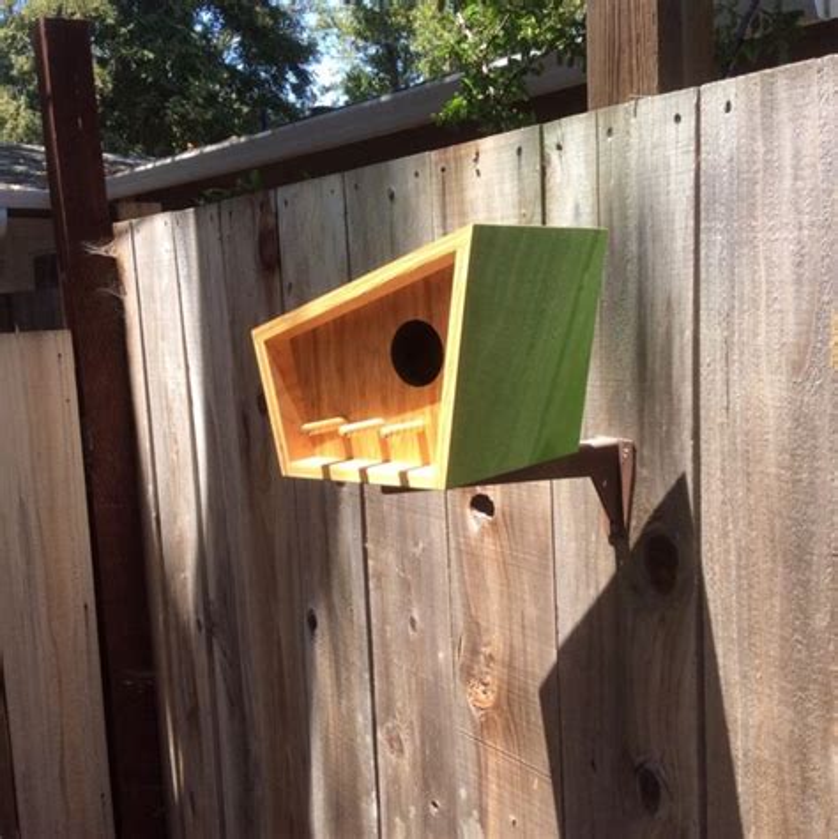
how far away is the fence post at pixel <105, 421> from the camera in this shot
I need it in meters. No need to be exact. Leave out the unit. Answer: 2.5
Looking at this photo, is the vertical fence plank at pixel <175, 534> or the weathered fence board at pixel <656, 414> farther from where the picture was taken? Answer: vertical fence plank
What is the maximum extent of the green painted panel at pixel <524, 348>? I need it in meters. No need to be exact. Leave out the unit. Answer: 0.2
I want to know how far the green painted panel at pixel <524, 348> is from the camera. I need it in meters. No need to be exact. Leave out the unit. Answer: 1.5
